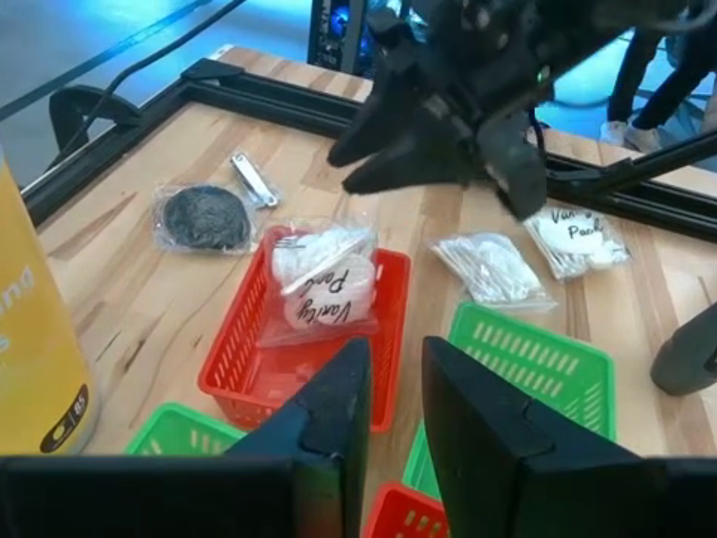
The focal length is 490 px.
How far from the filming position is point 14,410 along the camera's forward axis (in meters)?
0.224

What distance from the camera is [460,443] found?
0.078 meters

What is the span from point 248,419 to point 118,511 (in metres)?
0.275

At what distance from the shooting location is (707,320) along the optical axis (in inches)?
13.78

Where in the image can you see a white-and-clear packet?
(318,284)

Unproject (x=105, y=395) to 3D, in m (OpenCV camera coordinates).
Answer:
(-0.170, 0.085, 0.321)

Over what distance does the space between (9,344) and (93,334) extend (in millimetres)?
155

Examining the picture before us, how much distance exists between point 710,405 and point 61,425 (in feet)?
1.535

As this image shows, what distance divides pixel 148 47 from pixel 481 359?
2.952 m

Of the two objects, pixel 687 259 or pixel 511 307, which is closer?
pixel 511 307

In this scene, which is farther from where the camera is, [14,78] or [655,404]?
[14,78]

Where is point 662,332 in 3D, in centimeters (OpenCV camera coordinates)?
(28.1, 5.9, 44.3)

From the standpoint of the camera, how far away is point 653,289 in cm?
48.6

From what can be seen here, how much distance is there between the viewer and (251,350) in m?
0.349

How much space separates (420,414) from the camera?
0.348 m

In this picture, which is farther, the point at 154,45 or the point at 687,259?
the point at 154,45

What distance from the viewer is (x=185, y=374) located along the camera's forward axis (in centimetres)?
34.1

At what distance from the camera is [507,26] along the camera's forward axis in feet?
0.846
